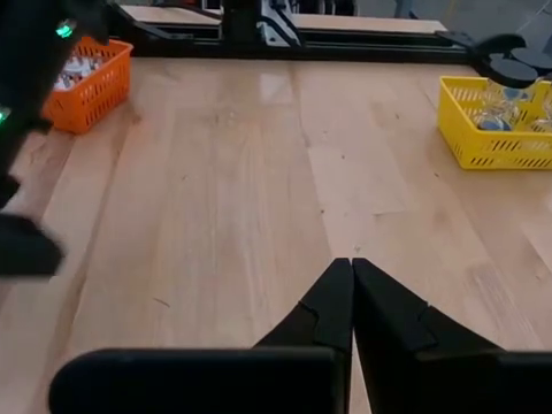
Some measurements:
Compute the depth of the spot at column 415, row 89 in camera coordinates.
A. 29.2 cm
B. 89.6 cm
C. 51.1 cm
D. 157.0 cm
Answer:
C
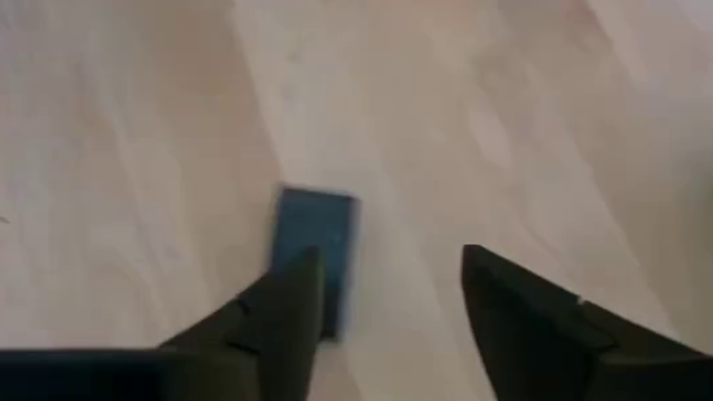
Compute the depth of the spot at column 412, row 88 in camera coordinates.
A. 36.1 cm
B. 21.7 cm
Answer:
B
